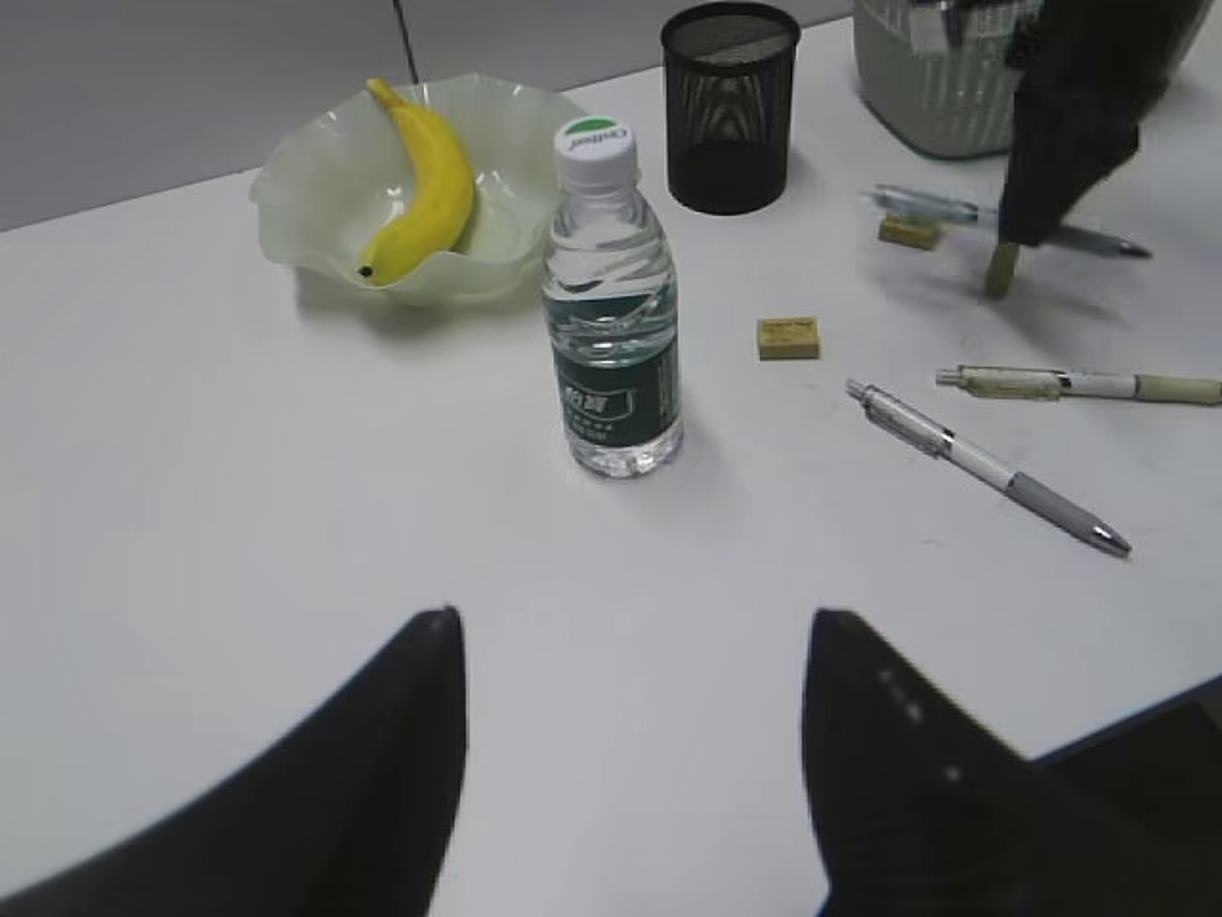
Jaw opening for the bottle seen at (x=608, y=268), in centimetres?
~5.5 centimetres

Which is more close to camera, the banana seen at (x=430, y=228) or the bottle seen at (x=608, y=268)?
The bottle

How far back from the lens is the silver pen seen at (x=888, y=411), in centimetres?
~46.9 centimetres

